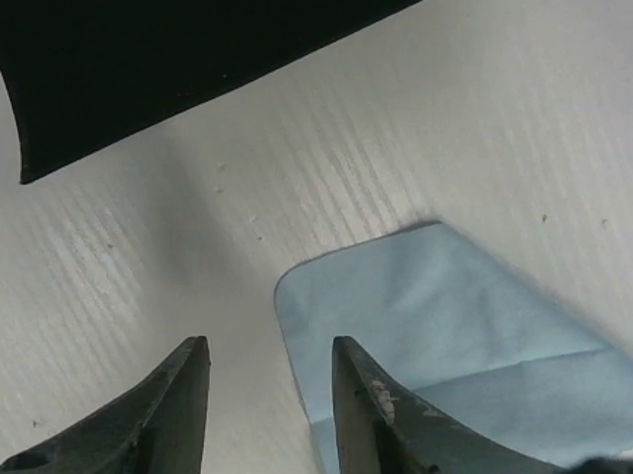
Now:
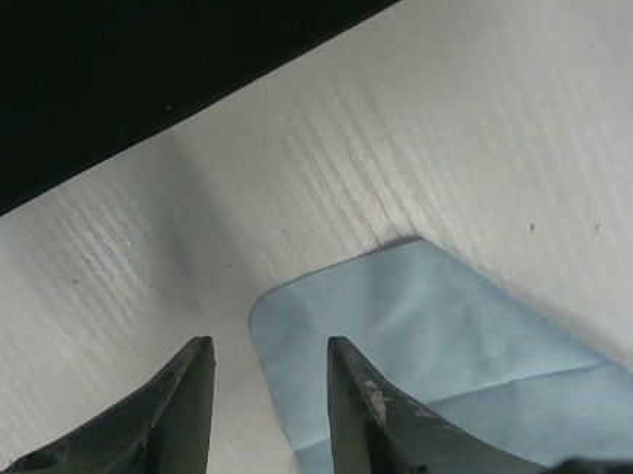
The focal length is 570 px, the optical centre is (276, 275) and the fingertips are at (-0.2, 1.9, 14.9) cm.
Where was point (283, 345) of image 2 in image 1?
[306, 318]
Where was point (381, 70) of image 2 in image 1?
[412, 62]
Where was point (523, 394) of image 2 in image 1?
[530, 375]
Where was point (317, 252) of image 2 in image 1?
[343, 230]
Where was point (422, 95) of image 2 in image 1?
[450, 88]
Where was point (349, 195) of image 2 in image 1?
[376, 178]
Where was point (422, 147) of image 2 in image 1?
[446, 136]
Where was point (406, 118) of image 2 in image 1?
[433, 109]
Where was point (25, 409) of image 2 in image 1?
[53, 370]
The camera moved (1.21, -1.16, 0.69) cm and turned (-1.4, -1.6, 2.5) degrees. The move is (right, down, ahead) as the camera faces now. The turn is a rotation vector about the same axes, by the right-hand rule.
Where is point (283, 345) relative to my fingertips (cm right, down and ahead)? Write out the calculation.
Same point in image 1: (306, 318)
Lens distortion: small
Corrected for the turn = (306, 318) rotated by (1.4, 1.6, -2.5) degrees = (323, 302)
Shift in y = 302 − 345 = -43 px
Pixels from centre = 302 − 275 = 27 px
Depth = (focal length × move down − pixels from centre × move ahead) ÷ shift = (570 × (-1.16) − 27 × 0.69) ÷ (-43) = (-661.2 − 18.63) ÷ (-43) = -679.83 ÷ (-43) = 15.8 cm
Right of the camera = (x − centre x) × depth ÷ focal length = (283 − 276) × 15.8 ÷ 570 = 0.2 cm
Down from the camera = (y − centre y) × depth ÷ focal length = (345 − 275) × 15.8 ÷ 570 = 1.9 cm
Offset = (right, down, depth) − fingertips = (0.2, 1.9, 15.8) − (-0.2, 1.9, 14.9) = (0.4, 0.0, 0.9) cm
Between the fingers? maybe
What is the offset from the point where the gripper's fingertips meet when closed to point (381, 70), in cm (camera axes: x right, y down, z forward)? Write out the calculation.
Same point in image 1: (412, 62)
Lens distortion: small
Corrected for the turn = (412, 62) rotated by (1.4, 1.6, -2.5) degrees = (420, 38)
Shift in x = 420 − 381 = 39 px
Pixels from centre = 420 − 276 = 144 px
Depth = (focal length × move right − pixels from centre × move ahead) ÷ shift = (570 × 1.21 − 144 × 0.69) ÷ 39 = (689.7 − 99.36) ÷ 39 = 590.34 ÷ 39 = 15.1 cm
Right of the camera = (x − centre x) × depth ÷ focal length = (381 − 276) × 15.1 ÷ 570 = 2.8 cm
Down from the camera = (y − centre y) × depth ÷ focal length = (70 − 275) × 15.1 ÷ 570 = -5.4 cm
Offset = (right, down, depth) − fingertips = (2.8, -5.4, 15.1) − (-0.2, 1.9, 14.9) = (3.0, -7.3, 0.2) cm
Between the fingers? no
